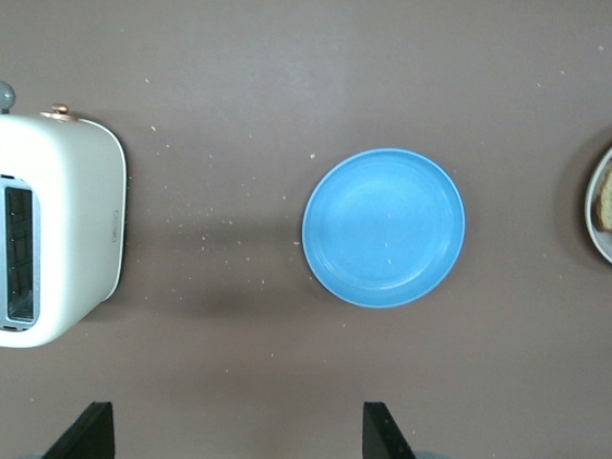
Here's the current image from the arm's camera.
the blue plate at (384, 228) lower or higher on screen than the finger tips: higher
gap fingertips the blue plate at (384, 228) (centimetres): 41.2
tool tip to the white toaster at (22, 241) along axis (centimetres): 25.3
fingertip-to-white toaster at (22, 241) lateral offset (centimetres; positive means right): -23.0
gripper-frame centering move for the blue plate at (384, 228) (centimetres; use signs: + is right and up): 15.8, 5.8
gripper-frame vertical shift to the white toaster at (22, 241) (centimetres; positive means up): 5.0
